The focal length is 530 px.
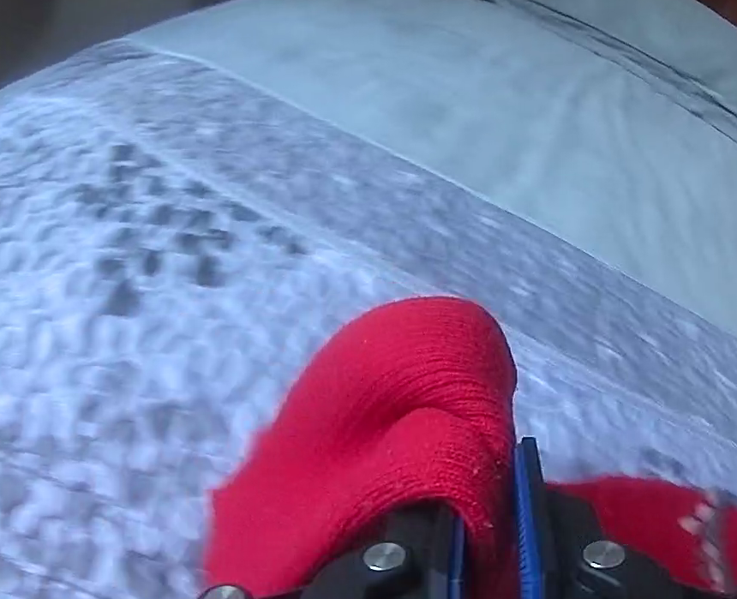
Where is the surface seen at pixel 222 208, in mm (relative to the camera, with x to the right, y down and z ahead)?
(-109, -66, 374)

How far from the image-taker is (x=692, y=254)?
530 mm

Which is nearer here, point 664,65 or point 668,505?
point 668,505

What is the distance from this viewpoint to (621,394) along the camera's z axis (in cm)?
35.8

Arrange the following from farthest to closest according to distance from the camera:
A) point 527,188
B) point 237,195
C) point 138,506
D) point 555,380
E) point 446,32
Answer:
1. point 446,32
2. point 527,188
3. point 237,195
4. point 555,380
5. point 138,506

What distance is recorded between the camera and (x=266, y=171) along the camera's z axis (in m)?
0.417

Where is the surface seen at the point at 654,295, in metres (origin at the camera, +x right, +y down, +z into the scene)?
(0.274, -0.006, 0.454)

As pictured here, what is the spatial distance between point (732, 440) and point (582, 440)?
0.536 feet

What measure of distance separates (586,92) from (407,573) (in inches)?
33.60

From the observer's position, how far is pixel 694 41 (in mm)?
858

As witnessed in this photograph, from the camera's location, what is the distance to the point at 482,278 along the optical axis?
40.2 centimetres

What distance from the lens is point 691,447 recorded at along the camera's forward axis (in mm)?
336

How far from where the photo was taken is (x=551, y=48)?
848 millimetres

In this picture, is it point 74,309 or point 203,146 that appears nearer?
point 74,309

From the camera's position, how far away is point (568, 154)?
1.967 feet

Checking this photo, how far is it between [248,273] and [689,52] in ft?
3.386

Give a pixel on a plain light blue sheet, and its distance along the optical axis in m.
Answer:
(492, 113), 0.611 m

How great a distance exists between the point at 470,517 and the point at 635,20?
113.9cm
